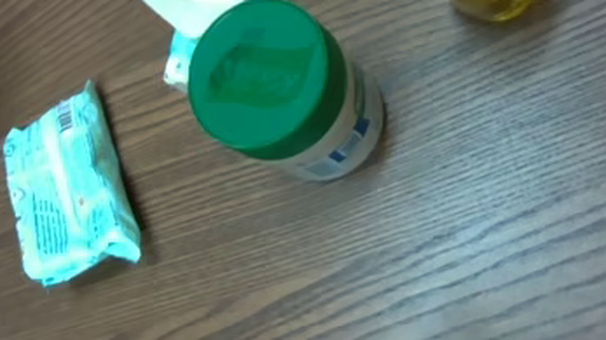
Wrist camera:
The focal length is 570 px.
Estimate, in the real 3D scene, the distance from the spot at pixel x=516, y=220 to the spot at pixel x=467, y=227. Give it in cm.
2.3 centimetres.

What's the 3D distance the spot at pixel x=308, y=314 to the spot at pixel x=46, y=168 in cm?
18.9 centimetres.

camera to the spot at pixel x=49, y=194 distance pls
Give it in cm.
35.1 centimetres.

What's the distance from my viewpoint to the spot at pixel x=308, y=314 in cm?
29.5 centimetres.

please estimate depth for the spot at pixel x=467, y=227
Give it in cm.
27.0 centimetres.

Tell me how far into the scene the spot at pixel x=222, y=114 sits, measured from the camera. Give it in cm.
23.7 centimetres.

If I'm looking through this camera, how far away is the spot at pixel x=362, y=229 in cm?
29.1 centimetres.

